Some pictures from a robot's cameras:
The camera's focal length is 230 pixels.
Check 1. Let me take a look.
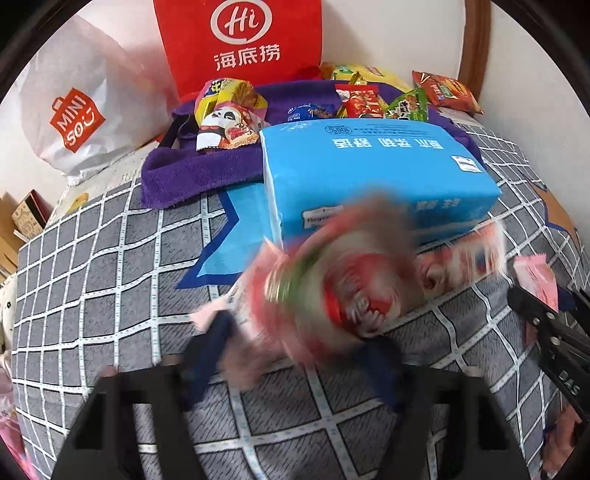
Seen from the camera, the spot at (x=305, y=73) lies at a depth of 26.2 cm.
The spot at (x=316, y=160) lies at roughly 10.5 cm from the camera.
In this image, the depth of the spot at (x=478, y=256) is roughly 10.6 cm.
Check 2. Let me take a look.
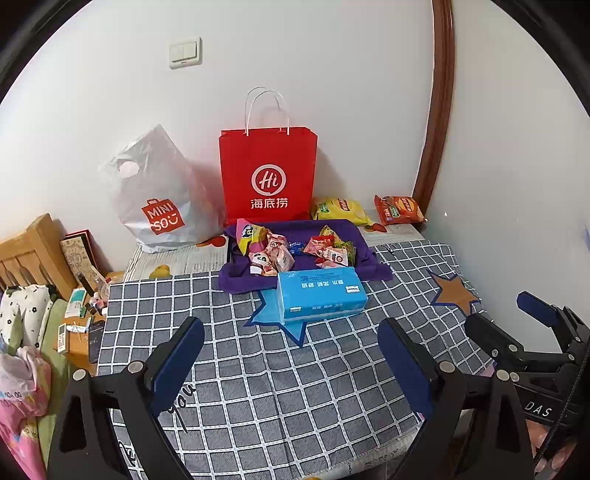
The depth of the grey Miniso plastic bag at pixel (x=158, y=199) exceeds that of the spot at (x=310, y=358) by 8.8 cm.
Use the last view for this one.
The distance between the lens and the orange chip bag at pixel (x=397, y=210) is 69.6 cm.
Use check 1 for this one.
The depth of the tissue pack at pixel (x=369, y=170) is 10.0 cm.
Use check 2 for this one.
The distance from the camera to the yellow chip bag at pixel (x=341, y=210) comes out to 65.9 cm.
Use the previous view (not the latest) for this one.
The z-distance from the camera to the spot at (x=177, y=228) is 16.1 cm.
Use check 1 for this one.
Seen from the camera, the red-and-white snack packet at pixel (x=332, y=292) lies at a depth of 7.7 cm.
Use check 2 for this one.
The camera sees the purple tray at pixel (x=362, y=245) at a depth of 54.8 cm.
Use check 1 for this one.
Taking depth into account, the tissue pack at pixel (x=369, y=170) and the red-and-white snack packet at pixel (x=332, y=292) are 6.3 cm apart.
